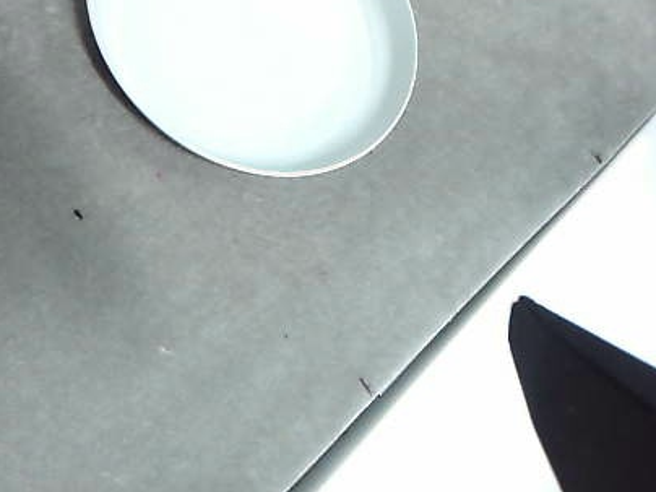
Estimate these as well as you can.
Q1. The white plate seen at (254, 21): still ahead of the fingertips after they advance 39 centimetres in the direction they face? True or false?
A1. false

